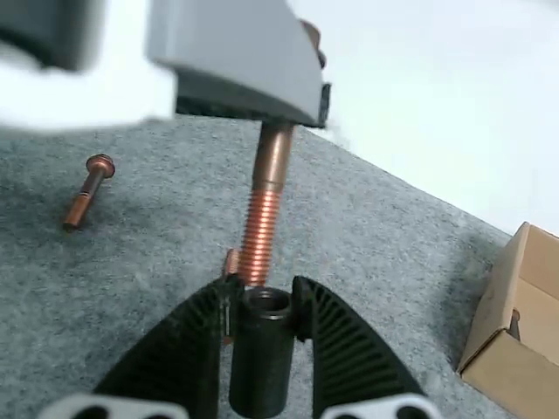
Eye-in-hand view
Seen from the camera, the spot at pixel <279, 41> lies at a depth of 0.069 m.
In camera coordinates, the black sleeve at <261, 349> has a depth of 0.106 m.
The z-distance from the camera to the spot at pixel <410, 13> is 0.385 m.
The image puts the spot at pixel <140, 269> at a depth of 0.248 m.
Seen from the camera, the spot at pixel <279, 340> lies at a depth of 0.106 m.
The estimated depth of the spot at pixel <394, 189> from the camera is 0.421 m.
